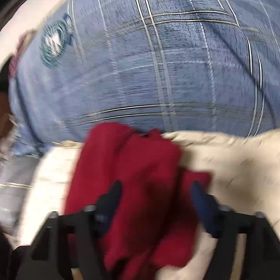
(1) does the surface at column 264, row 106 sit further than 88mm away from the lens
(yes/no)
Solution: Yes
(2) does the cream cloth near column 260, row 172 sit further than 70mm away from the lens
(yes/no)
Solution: Yes
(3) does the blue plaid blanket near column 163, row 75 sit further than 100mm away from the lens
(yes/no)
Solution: Yes
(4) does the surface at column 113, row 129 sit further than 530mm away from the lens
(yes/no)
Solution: No
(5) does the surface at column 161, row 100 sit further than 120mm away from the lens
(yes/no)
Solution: Yes
